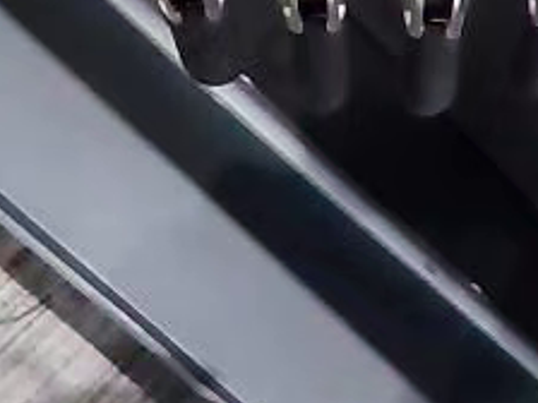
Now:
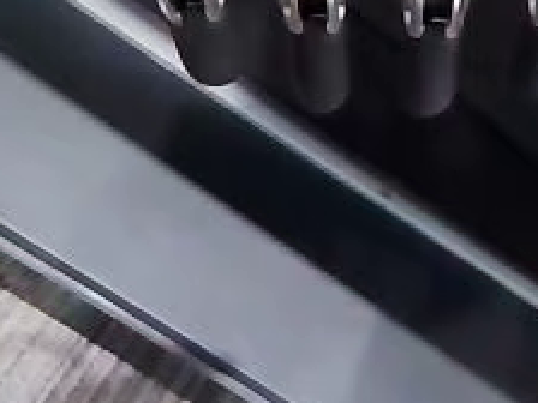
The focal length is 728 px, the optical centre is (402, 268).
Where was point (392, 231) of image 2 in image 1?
[430, 304]
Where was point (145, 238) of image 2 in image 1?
[193, 279]
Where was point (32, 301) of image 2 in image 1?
[73, 323]
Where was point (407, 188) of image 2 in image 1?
[450, 264]
